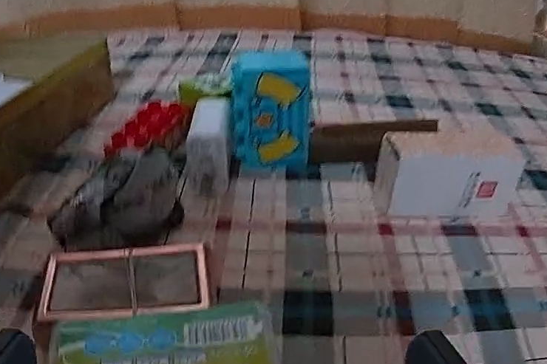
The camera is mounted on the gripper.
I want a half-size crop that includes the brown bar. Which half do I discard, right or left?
Left

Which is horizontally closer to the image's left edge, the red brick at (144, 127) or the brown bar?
The red brick

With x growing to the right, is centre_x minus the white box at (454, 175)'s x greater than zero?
No

